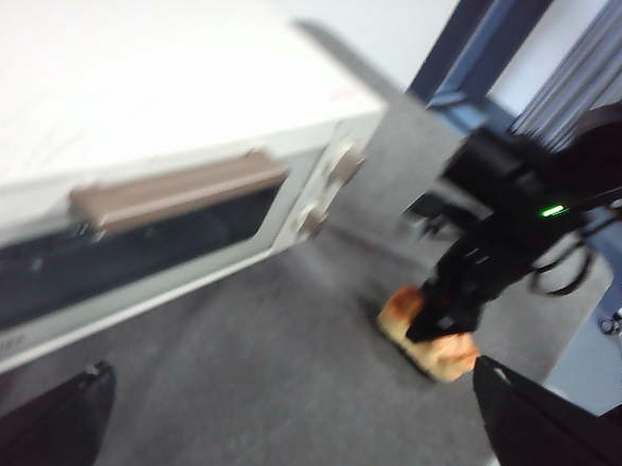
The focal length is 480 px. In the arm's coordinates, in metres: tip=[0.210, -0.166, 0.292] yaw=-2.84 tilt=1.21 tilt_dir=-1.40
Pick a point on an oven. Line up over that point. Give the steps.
Oven: pixel (150, 160)
Spot straight below the gripper: below the image
Gap right in the image ~ -0.064 m
Gap up in the image ~ 0.156 m
Image right, in the arm's axes = (cos(yaw), sin(yaw)) = (cos(-2.84), sin(-2.84)) = (-0.955, -0.297)
Image up, in the arm's axes = (-sin(yaw), cos(yaw)) = (0.297, -0.955)
Move = gap right * image right + gap up * image up = -0.064 * (-0.955, -0.297) + 0.156 * (0.297, -0.955) = (0.107, -0.130) m
Target = tip + move = (0.210, -0.166) + (0.107, -0.130) = (0.317, -0.296) m
Distance to move = sqrt(0.107**2 + (-0.130)**2) = 0.168 m
Already lined up (within 0.02 m)? 0.168 >= 0.02, so no
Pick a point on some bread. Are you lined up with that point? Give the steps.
Bread: pixel (441, 358)
Spot straight below the gripper: below the image
Gap right in the image ~ 0.234 m
Gap up in the image ~ 0.216 m
Image right, in the arm's axes = (cos(yaw), sin(yaw)) = (cos(-2.84), sin(-2.84)) = (-0.955, -0.297)
Image up, in the arm's axes = (-sin(yaw), cos(yaw)) = (0.297, -0.955)
Move = gap right * image right + gap up * image up = 0.234 * (-0.955, -0.297) + 0.216 * (0.297, -0.955) = (-0.159, -0.276) m
Target = tip + move = (0.210, -0.166) + (-0.159, -0.276) = (0.051, -0.442) m
Distance to move = sqrt((-0.159)**2 + (-0.276)**2) = 0.319 m
Lined up (within 0.02 m)? 0.319 >= 0.02, so no
